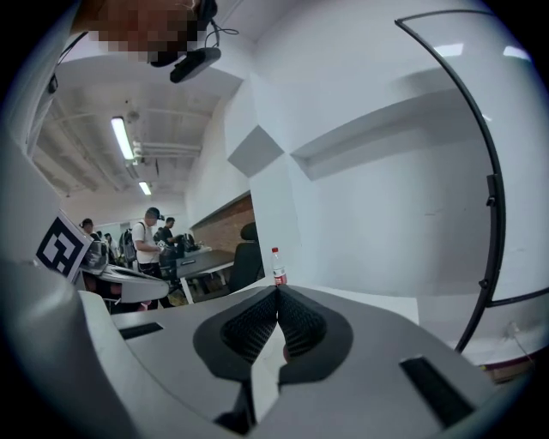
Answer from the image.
**Question:** Which of these is closer to the viewer: point (218,143) or point (247,256)?
**Answer:** Going with point (247,256).

**Question:** Which of these is closer to the viewer: point (184,124) or point (262,231)?
**Answer:** Going with point (262,231).

**Question:** Which of these is closer to the viewer: point (247,184) or point (305,223)?
**Answer:** Going with point (305,223).

**Question:** Given 80 centimetres, is point (299,140) nearer the camera than that? True or false?
**Answer:** True.

